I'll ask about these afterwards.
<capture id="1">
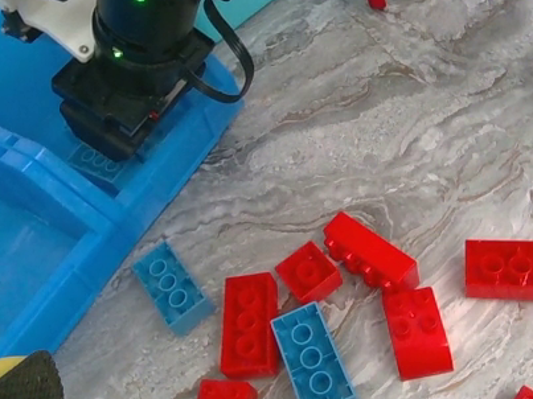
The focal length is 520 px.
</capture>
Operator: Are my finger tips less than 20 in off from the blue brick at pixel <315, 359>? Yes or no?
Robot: yes
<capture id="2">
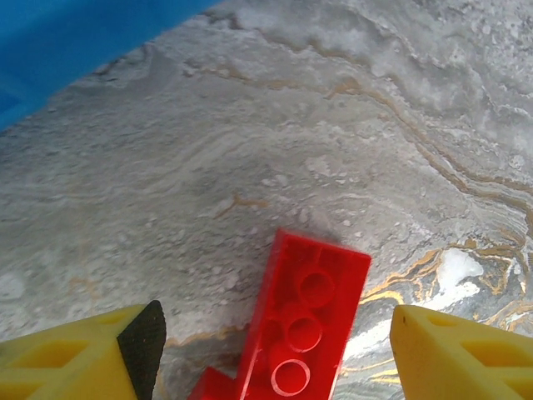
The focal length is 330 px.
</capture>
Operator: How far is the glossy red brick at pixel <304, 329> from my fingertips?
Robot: approximately 1.0 in
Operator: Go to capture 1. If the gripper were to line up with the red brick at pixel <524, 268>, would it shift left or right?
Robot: right
